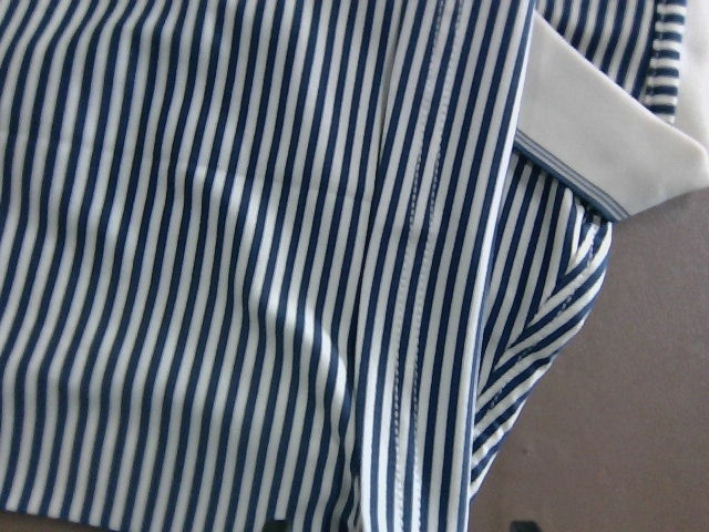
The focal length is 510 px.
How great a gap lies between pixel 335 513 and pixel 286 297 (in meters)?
0.072

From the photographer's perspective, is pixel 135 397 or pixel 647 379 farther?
pixel 647 379

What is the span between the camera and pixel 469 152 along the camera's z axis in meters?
0.173

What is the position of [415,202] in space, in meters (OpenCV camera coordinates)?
(0.020, -0.021, 0.172)

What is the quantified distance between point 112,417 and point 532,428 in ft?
0.460

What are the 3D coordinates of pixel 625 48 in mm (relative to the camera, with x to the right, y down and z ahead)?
(98, -79, 186)

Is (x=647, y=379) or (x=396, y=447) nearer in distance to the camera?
(x=396, y=447)

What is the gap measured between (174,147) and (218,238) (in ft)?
0.110

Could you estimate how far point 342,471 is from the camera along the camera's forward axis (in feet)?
0.549

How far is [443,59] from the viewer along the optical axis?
0.579ft

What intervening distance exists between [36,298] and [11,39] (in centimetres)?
8.5

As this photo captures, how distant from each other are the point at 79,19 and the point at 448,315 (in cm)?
15.6

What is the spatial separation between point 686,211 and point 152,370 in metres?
0.198

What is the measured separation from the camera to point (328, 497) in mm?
167

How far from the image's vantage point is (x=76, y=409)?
0.525 ft

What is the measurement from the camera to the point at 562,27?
0.613 ft

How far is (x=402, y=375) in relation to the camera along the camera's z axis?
0.549 feet

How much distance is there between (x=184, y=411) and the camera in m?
0.163

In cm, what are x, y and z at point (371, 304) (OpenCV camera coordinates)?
(0.5, 1.3, 17.0)

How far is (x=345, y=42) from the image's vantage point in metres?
0.177
